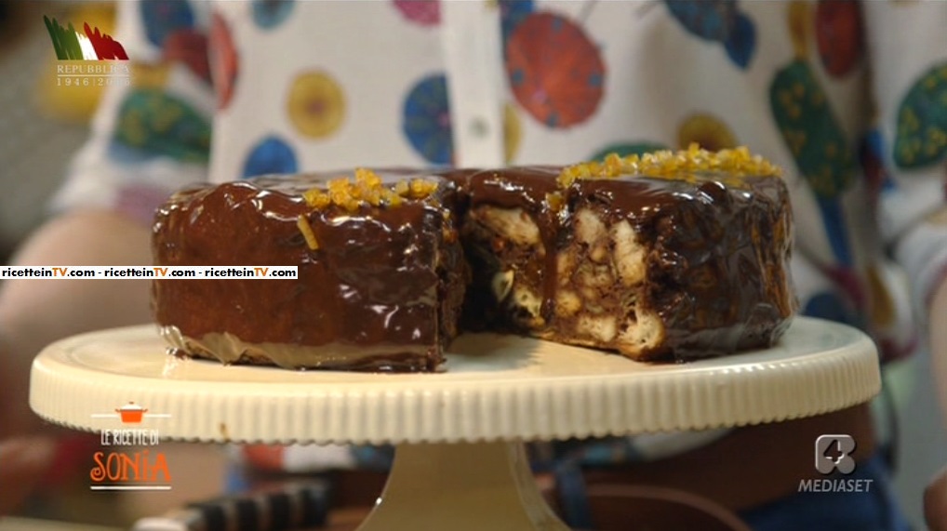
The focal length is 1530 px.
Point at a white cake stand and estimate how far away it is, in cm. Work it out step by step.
Location: (451, 409)
Opposite edges: (36, 409), (877, 391)
Apparent size = sqrt((877 - 36)^2 + (409 - 391)^2) = 841 px
Actual size: about 27.3 cm
Distance from the camera = focal length * actual size / apparent size = 1530 * 27.3 / 841 = 49.7 cm
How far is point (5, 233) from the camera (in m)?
0.70
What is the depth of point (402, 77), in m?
0.70
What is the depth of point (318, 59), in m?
0.70
